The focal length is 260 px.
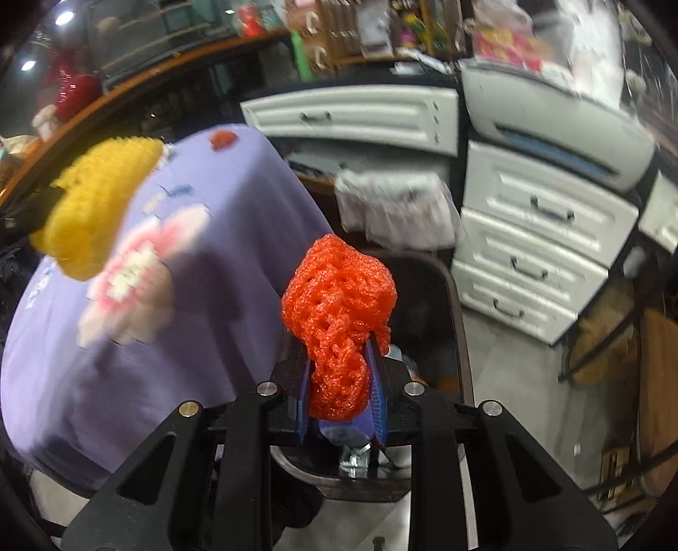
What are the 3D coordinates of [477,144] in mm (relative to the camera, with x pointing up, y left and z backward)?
(270, -288, -439)

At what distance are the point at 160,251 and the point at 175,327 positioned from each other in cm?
7.0

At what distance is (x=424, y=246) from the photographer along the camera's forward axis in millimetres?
685

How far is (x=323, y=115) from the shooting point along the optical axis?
62.5cm

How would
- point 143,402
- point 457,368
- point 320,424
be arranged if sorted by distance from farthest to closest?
point 320,424 > point 457,368 > point 143,402

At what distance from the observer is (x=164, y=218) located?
0.22 m

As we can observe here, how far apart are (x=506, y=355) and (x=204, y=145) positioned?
0.99m

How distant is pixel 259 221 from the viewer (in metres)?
0.27

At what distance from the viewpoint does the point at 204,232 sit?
185mm

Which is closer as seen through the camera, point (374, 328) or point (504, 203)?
point (374, 328)

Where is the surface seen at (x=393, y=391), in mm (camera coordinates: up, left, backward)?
(-37, -17, -76)

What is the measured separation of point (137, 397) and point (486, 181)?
0.66m

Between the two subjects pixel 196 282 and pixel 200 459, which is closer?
pixel 200 459

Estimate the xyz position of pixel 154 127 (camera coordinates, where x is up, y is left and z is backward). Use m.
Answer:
(1.357, 1.708, -1.671)

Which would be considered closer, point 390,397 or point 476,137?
point 390,397

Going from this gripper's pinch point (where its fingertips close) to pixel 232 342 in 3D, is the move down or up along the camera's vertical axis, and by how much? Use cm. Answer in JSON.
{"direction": "down", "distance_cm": 2.4}

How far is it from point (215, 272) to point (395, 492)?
0.25 metres

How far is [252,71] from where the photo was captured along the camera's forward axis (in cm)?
108.4

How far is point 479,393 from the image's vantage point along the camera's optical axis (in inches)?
25.52

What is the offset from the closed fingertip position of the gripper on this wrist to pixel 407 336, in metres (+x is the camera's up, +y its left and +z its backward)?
(-0.079, -0.125, -0.332)

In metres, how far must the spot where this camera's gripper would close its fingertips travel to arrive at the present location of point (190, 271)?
0.12

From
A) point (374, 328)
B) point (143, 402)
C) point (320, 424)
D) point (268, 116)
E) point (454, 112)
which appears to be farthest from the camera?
point (268, 116)

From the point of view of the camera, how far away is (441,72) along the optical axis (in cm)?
41.2

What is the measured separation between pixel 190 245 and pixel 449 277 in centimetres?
28.9

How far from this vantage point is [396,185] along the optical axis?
62.1cm

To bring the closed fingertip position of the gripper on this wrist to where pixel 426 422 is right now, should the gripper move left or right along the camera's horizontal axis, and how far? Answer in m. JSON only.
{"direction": "right", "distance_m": 0.023}

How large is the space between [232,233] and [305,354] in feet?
0.50
